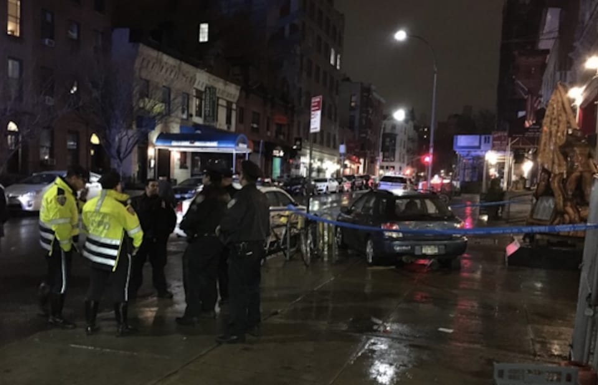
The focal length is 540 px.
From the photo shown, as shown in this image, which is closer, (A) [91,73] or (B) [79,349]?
(B) [79,349]

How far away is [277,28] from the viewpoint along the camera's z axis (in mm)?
57750

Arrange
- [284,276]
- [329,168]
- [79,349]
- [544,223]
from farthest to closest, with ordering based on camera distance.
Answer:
[329,168]
[544,223]
[284,276]
[79,349]

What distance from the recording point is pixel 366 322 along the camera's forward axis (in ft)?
22.3

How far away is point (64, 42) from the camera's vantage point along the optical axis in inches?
1113

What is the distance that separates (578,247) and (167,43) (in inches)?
1402

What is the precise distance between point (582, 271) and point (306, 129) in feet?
186

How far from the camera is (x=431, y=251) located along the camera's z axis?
10.3 metres

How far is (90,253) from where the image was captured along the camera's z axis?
5.86 metres

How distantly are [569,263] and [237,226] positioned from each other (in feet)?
25.8

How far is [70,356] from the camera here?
5289mm

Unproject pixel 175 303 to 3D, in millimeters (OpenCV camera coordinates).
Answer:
(-1713, 1548, 7461)

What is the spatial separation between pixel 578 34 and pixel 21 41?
24.9 meters

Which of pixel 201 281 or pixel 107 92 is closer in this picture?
pixel 201 281

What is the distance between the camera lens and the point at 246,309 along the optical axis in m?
5.97

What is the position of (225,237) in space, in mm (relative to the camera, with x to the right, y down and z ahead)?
(-803, 488, 5875)

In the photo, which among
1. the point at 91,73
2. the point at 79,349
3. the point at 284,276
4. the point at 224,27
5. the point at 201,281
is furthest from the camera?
the point at 224,27

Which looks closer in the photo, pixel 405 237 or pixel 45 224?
pixel 45 224

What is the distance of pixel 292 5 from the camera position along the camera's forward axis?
188 feet

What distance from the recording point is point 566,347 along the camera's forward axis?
6.04 meters

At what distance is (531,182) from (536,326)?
113ft

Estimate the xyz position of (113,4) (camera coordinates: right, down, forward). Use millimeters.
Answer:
(-11333, -11485, 32656)

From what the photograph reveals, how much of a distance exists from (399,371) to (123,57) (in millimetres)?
29047
